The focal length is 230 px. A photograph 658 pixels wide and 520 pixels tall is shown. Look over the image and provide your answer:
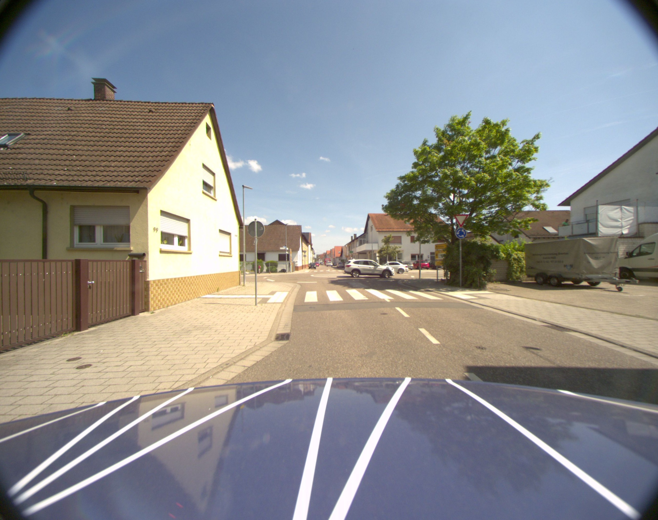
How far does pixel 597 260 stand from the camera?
34.2ft

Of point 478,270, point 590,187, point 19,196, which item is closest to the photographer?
point 19,196

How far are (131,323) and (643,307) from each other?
1542 centimetres

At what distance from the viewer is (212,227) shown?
11.1m

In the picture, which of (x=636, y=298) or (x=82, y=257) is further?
(x=636, y=298)

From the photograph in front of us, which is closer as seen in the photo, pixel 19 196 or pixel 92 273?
pixel 92 273

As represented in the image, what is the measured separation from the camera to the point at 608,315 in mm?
6565

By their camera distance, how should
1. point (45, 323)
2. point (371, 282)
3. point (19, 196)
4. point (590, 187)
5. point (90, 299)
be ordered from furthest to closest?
point (590, 187) → point (371, 282) → point (19, 196) → point (90, 299) → point (45, 323)

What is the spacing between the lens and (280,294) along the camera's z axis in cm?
1166

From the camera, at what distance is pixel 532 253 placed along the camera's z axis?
12980mm

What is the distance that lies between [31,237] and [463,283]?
57.2ft

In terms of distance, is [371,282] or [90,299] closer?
[90,299]

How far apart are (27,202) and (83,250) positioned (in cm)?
196

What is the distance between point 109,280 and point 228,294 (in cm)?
592

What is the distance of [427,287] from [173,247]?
12890mm

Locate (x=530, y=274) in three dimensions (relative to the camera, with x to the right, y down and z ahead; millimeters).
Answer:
(11485, 673, 13227)

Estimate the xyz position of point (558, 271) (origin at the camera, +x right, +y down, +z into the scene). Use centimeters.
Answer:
(1136, 42, 1152)

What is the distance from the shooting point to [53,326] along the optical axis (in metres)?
4.54

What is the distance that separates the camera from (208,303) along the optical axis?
9.09 meters

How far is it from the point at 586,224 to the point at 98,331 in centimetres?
3124

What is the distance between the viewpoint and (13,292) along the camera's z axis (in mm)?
3967

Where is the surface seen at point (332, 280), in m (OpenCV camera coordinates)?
(0.16, 1.43, 18.80)

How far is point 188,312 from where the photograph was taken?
24.7 feet
